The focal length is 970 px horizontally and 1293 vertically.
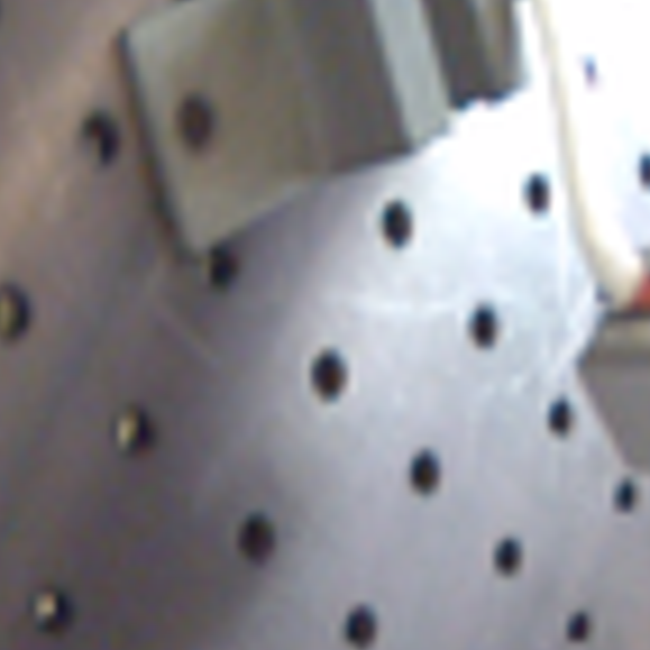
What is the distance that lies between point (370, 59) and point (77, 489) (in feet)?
0.217

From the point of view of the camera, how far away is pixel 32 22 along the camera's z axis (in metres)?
0.140

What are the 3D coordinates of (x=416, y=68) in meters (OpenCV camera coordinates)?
(0.013, -0.029, 0.142)

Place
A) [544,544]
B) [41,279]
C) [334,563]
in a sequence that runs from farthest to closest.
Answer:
[544,544], [334,563], [41,279]

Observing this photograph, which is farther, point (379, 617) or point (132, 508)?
point (379, 617)

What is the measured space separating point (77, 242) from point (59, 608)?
0.044 meters

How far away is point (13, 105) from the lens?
13.9 centimetres

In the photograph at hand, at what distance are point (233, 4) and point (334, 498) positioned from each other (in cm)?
6.5

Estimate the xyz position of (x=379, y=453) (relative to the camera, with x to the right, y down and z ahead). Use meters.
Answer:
(0.010, 0.017, 0.171)

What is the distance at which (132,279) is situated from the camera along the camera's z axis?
0.149m

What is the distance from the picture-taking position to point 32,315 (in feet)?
0.463

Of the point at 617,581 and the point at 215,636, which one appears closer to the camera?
the point at 215,636

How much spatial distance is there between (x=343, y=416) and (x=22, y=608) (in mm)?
60

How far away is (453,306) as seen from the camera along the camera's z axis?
17.9 centimetres

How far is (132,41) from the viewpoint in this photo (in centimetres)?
14.5

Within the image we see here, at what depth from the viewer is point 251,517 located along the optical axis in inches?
6.56

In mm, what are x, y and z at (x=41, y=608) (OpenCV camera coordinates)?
(-45, 33, 146)

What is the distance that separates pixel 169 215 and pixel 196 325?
0.046 feet

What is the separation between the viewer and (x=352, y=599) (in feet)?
0.553

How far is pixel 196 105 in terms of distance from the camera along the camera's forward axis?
6.15 inches

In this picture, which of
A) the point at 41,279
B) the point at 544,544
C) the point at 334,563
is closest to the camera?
the point at 41,279

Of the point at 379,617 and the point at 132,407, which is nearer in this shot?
the point at 132,407

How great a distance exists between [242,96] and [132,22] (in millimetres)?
20
